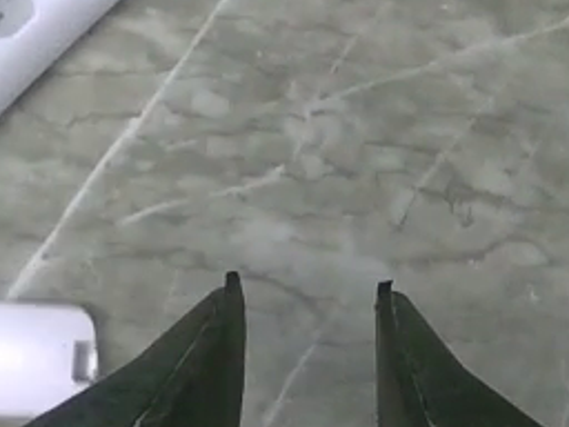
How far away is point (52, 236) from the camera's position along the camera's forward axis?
22.7 cm

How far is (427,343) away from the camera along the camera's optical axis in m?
0.12

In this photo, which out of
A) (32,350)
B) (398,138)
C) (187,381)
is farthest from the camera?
(398,138)

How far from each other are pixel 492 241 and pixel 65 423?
0.19 m

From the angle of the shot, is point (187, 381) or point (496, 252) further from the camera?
point (496, 252)

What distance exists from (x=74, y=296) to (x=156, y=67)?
0.207ft

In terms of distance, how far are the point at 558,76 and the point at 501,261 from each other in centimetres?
5.8

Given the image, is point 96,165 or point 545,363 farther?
point 545,363

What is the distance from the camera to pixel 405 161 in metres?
0.25

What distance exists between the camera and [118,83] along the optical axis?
0.748ft

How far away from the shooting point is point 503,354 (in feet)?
0.86

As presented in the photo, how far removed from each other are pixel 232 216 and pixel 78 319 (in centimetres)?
4.8

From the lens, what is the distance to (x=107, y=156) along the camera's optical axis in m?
0.23

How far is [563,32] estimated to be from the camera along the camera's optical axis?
0.844 feet

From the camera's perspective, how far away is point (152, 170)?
23.2cm

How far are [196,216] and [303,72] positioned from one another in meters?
0.05

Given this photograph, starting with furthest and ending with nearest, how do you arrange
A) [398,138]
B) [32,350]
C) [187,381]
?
[398,138]
[32,350]
[187,381]

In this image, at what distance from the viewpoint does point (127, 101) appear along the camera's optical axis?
229 millimetres

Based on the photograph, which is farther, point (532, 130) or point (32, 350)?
point (532, 130)

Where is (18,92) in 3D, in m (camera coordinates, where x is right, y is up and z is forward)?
(-0.064, 0.029, 0.216)

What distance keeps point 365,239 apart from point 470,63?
5.9cm

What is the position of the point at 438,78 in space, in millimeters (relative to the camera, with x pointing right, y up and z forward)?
(44, 39, 249)

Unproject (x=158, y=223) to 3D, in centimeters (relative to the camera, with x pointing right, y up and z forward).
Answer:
(-3.3, -0.3, 23.3)
